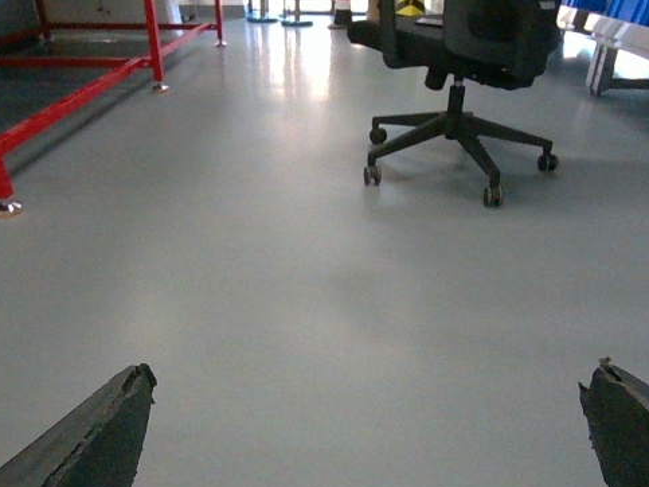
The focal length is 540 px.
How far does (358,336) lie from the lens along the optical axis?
3.363ft

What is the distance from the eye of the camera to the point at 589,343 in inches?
40.08

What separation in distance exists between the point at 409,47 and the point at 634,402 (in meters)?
1.553

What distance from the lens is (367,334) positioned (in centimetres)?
103.4

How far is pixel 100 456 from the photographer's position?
82mm

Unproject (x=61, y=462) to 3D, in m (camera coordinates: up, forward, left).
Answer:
(-0.031, 0.074, 0.037)

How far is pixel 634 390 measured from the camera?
0.087 meters

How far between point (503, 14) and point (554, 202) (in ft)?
1.778

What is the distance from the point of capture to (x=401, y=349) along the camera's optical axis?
99.9 cm

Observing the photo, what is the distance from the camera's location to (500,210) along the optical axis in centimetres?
152.4

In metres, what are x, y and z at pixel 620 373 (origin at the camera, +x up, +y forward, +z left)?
(-0.022, 0.092, -0.051)

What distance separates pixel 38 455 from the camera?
75 mm

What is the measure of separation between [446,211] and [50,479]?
4.898 ft

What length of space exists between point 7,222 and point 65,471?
1578mm

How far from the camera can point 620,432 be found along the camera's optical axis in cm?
8.7

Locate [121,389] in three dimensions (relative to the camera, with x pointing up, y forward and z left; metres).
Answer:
(-0.025, 0.090, 0.035)
